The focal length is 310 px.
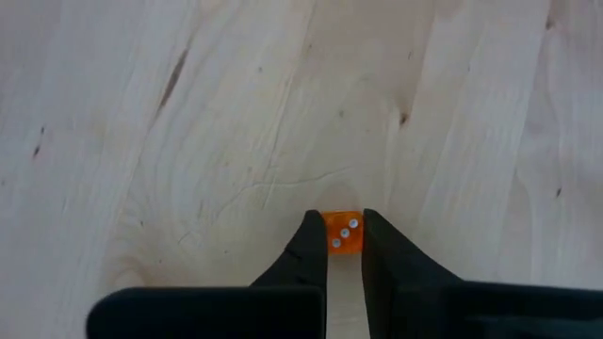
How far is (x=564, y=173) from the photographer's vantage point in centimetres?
11.8

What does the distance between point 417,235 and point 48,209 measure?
127 millimetres

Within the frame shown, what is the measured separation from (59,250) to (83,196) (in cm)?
2.0

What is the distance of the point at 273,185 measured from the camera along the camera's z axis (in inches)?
4.21

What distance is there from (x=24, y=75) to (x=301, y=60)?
0.091 m

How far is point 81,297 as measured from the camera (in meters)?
0.101

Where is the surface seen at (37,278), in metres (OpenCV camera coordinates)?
(-0.088, 0.035, 0.099)

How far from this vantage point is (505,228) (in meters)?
0.115

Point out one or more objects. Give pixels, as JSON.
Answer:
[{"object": "tiny orange die", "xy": [343, 234]}]

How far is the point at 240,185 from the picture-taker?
0.347 ft

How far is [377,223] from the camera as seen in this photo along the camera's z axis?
9.3cm

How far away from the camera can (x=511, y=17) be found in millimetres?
116

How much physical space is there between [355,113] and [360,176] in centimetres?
2.3

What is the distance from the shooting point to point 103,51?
0.102 metres

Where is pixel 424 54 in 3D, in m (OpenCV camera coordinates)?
(0.044, -0.044, 0.112)
